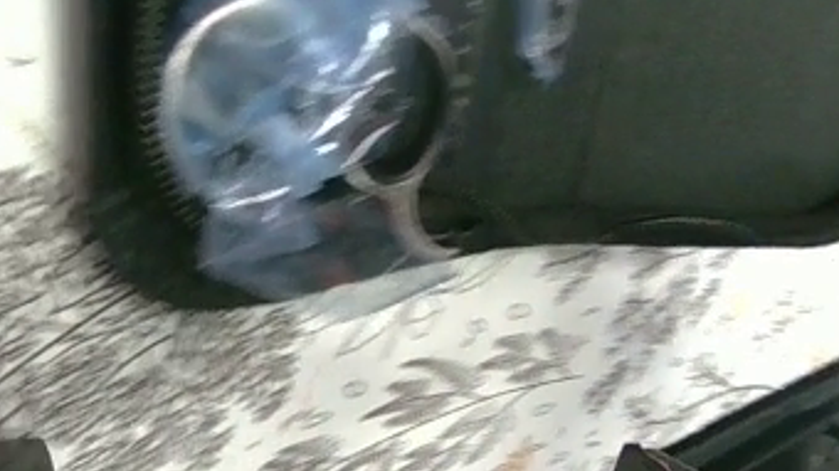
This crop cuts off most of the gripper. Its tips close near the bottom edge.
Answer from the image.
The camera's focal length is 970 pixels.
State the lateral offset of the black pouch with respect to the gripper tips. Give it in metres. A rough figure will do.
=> Measured left/right from the fingertips, the black pouch sits 0.09 metres to the right.
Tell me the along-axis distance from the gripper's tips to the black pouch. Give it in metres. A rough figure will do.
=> The remaining forward travel before the fingers are even with the black pouch is 0.09 metres.
